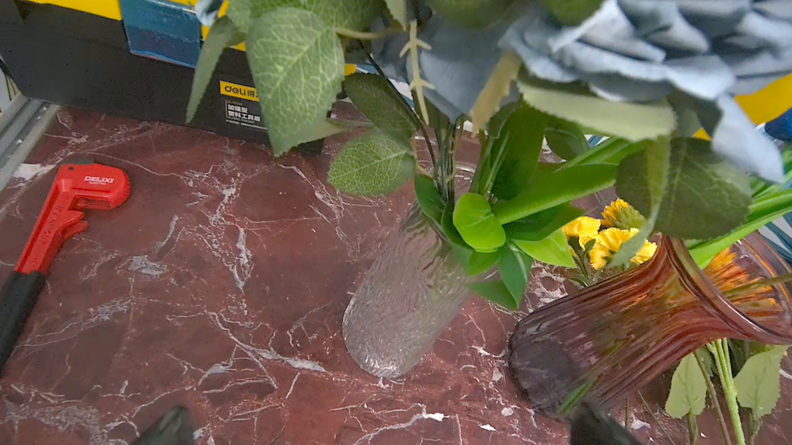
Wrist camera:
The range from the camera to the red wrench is 33.8 centimetres.
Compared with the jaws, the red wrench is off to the left.
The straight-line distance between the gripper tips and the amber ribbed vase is 27.4 centimetres.
